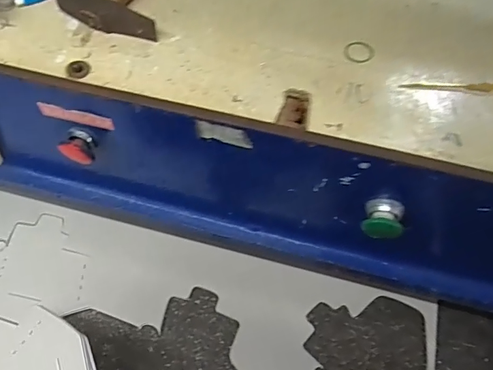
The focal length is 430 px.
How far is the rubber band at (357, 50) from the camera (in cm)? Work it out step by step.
Endpoints: (343, 52), (375, 52)
Physical size ≈ 3.2 cm
Size in pixels = 375 - 343 = 32 px
Depth = focal length * physical size / size in pixels = 430 * 3.2 / 32 = 43.0 cm
